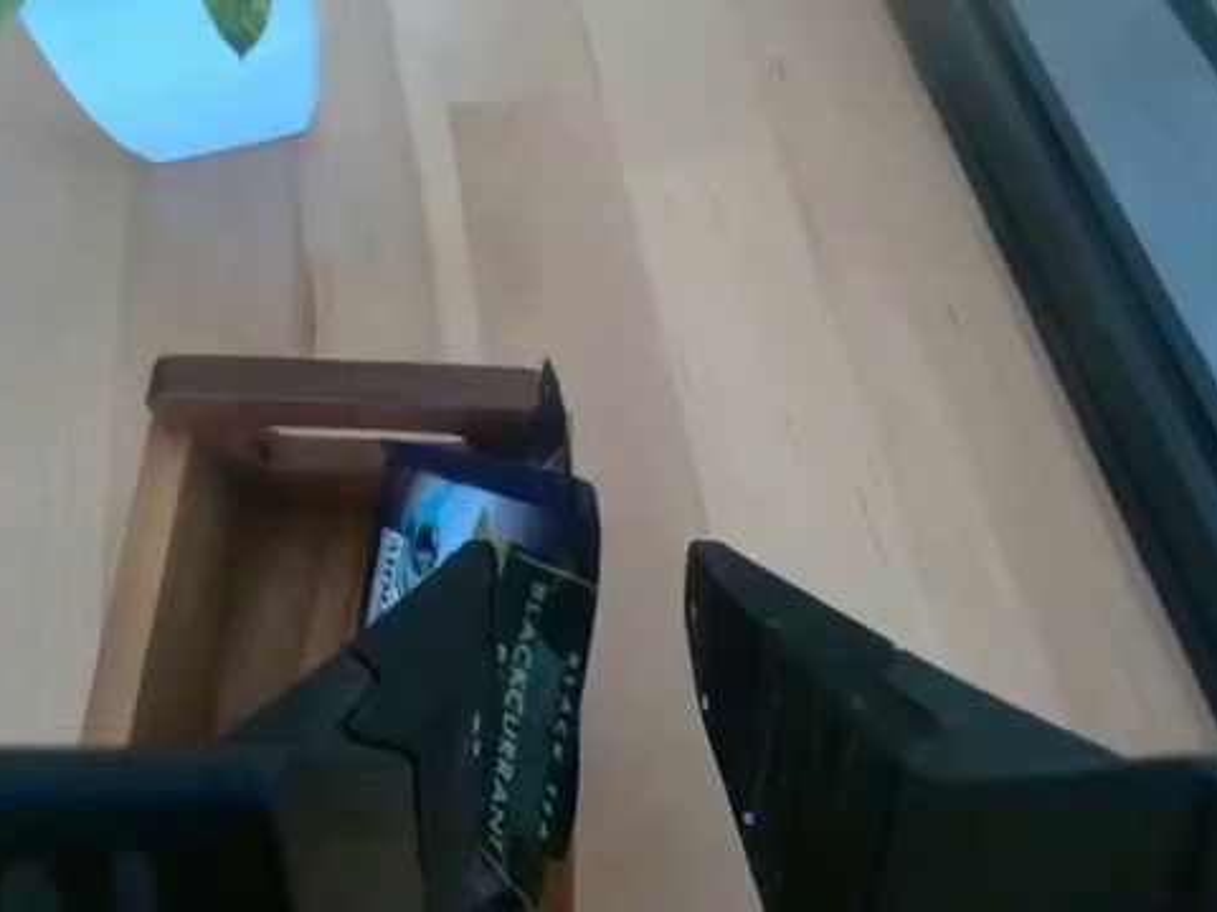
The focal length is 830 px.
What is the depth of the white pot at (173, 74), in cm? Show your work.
Physical span ≈ 6.2 cm
Edge pixels: (62, 81), (315, 81)
Apparent span = 315 - 62 = 253 px
Depth = focal length × physical span / apparent span = 830 × 6.2 / 253 = 20.3 cm
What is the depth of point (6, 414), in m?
0.21
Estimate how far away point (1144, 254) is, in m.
0.21
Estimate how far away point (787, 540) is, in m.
0.20
